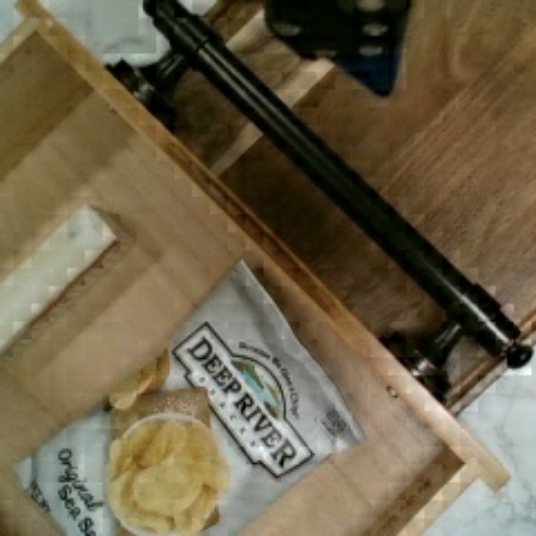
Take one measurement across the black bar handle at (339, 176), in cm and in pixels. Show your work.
Real span ≈ 2.0 cm
Edges: (324, 192), (349, 167)
Span in the image = √((349 - 324)² + (192 - 167)²) = 35 px
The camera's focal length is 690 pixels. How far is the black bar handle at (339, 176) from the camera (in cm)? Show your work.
Depth = focal length × real span / span in the image = 690 × 2.0 / 35 = 39.4 cm
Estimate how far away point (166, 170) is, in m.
0.45
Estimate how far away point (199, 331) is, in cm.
41.1
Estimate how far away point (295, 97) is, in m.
0.46
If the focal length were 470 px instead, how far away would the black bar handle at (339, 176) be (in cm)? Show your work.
Depth = focal length × real span / span in the image = 470 × 2.0 / 35 = 26.9 cm
